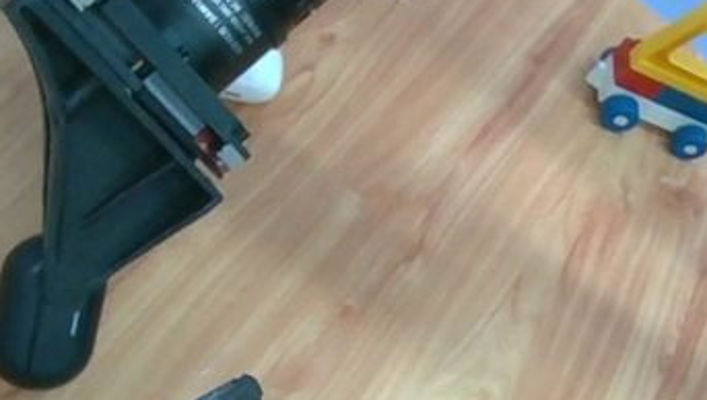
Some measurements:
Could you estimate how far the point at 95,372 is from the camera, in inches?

16.7

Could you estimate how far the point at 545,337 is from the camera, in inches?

20.6

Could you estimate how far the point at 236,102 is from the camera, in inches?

20.7

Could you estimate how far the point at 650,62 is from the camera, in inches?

23.7

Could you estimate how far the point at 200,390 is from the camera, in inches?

17.1

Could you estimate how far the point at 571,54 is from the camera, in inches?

26.0

